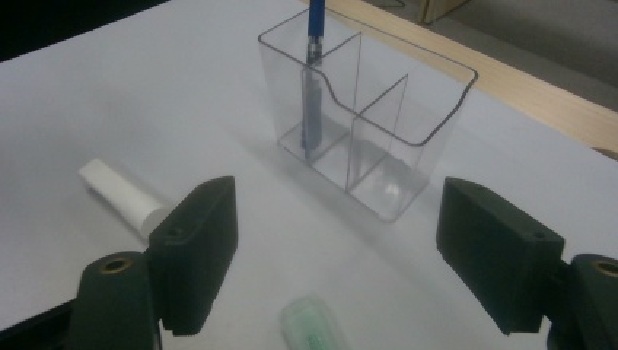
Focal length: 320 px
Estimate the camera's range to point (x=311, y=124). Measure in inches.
Maybe 8.9 inches.
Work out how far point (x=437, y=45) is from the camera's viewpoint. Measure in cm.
The camera is 41.3 centimetres from point (x=437, y=45).
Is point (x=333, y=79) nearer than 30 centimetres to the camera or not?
yes
